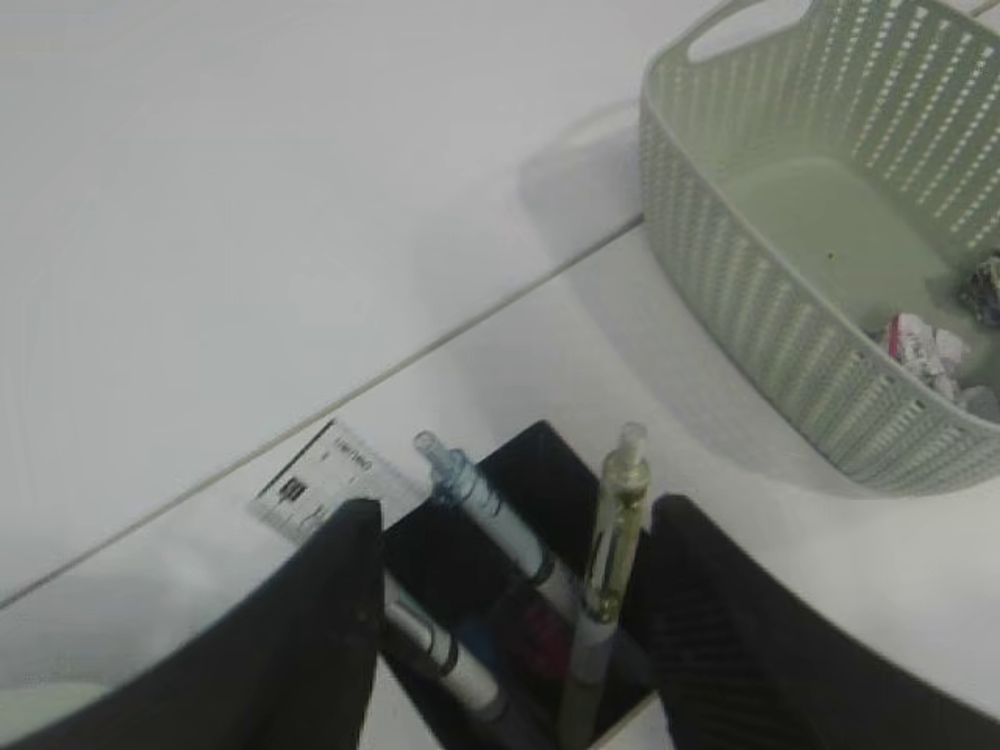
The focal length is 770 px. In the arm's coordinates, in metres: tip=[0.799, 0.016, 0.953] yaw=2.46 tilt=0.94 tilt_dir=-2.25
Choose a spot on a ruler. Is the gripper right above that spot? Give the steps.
Ruler: at (335, 469)
Going straight down, the gripper lands at: (508, 714)
Gap right in the image ≈ -0.042 m
Gap up in the image ≈ 0.036 m
Image right, in the arm's axes = (cos(yaw), sin(yaw)) = (cos(2.46), sin(2.46)) = (-0.777, 0.630)
Image up, in the arm's axes = (-sin(yaw), cos(yaw)) = (-0.630, -0.777)
Move = gap right × image right + gap up × image up = -0.042 × (-0.777, 0.630) + 0.036 × (-0.630, -0.777) = (0.010, -0.054) m
Target = tip + move = (0.799, 0.016) + (0.010, -0.054) = (0.809, -0.038) m
Distance to move = √(0.010² + (-0.054)²) = 0.055 m
Lined up (within 0.02 m)? 0.055 ≥ 0.02, so no
